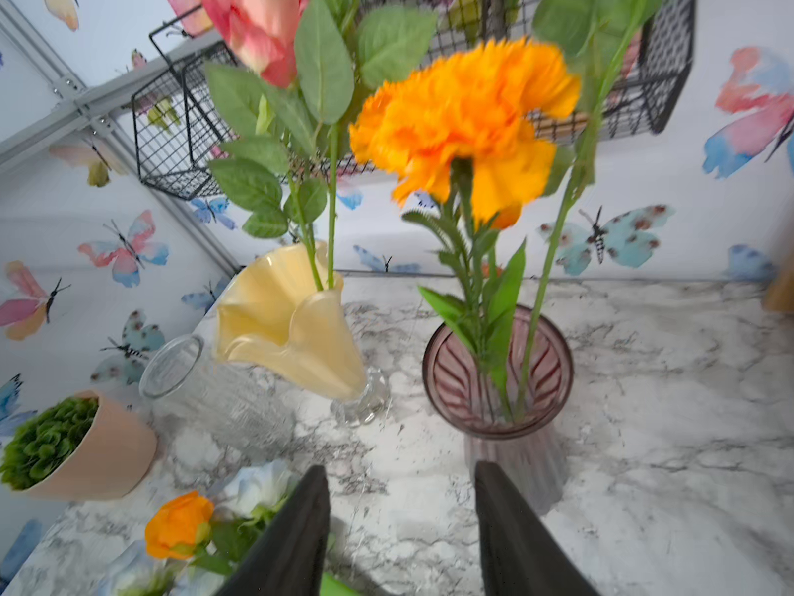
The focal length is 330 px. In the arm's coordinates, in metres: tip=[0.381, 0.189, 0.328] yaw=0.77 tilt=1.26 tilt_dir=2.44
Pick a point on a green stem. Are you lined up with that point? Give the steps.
Green stem: pixel (333, 131)
Spot straight below the gripper: below the picture
Error right in the picture ≈ -0.035 m
Error up in the picture ≈ 0.197 m
Picture right, in the arm's axes = (cos(yaw), sin(yaw)) = (cos(0.77), sin(0.77)) = (0.718, 0.696)
Picture up, in the arm's axes = (-sin(yaw), cos(yaw)) = (-0.696, 0.718)
Move = error right × picture right + error up × picture up = -0.035 × (0.718, 0.696) + 0.197 × (-0.696, 0.718) = (-0.162, 0.117) m
Target = tip + move = (0.381, 0.189) + (-0.162, 0.117) = (0.219, 0.306) m
Length of the move = √((-0.162)² + 0.117²) = 0.200 m
Lined up (within 0.02 m)? 0.200 ≥ 0.02, so no
